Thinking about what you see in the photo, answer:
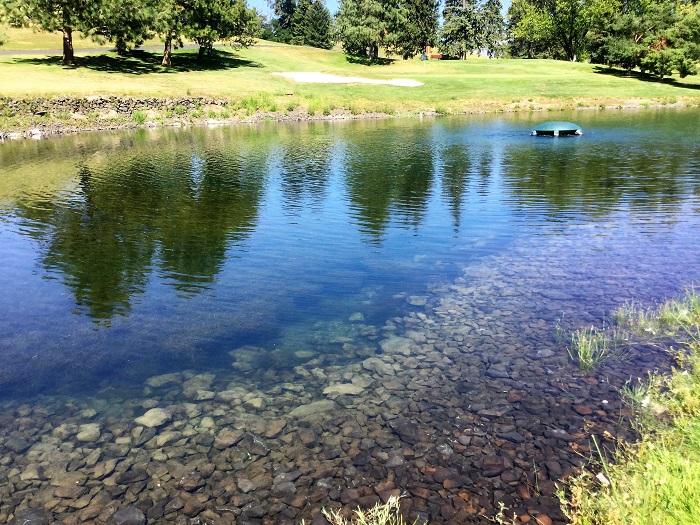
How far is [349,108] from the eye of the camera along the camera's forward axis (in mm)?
72312

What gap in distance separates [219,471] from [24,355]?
650 centimetres

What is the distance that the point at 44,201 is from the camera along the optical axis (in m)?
25.8

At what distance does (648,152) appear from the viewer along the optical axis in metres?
37.4

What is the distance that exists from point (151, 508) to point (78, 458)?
1858 millimetres

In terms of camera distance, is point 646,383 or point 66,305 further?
point 66,305

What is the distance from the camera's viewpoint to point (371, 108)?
72.9m

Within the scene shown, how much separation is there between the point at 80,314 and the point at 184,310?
8.93ft

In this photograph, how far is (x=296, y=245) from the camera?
18828 millimetres

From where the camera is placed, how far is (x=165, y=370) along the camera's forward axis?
10.6m

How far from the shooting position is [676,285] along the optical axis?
44.8 feet

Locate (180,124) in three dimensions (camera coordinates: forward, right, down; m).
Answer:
(63.28, -21.26, -17.31)

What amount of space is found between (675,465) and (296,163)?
32.8 metres

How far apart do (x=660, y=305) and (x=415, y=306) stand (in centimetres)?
590

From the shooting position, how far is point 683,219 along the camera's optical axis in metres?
20.2

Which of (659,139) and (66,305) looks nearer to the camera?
(66,305)

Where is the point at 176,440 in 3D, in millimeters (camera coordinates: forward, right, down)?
(8492, -2920, 2996)

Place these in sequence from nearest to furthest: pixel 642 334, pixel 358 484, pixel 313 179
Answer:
pixel 358 484, pixel 642 334, pixel 313 179

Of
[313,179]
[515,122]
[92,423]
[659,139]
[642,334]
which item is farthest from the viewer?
[515,122]

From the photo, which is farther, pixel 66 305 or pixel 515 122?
pixel 515 122

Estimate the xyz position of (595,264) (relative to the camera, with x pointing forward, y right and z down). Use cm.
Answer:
(1551, 755, 6)

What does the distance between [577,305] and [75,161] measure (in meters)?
37.3

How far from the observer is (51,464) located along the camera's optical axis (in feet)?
26.2
